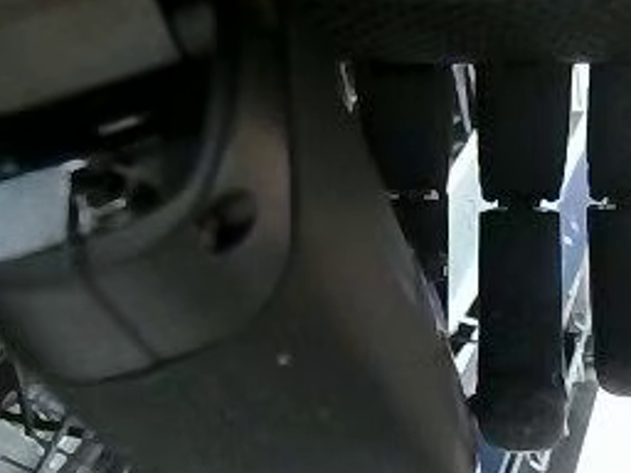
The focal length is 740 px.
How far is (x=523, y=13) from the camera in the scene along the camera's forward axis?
0.069m

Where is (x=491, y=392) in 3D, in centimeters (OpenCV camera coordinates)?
(3.0, 2.7, 12.2)

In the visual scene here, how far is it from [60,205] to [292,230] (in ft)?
0.049

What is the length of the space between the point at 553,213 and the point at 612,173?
13 millimetres

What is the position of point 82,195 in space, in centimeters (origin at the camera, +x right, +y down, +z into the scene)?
(-1.5, -0.2, 5.3)

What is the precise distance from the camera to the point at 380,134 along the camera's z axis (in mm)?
129

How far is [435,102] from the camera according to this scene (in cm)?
12.8

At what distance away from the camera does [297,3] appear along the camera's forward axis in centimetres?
5.5

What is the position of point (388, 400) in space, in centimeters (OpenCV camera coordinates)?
(0.7, 1.5, 6.8)

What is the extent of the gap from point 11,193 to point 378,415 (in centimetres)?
3.5

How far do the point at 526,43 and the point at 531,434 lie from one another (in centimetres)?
7.1

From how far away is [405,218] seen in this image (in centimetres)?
13.2

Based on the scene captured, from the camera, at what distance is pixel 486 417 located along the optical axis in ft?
0.398

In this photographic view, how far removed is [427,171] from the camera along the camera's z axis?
132 mm

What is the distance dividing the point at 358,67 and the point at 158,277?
0.074 m

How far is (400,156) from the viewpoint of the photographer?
13.0cm

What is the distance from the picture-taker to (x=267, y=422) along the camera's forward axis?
0.066m
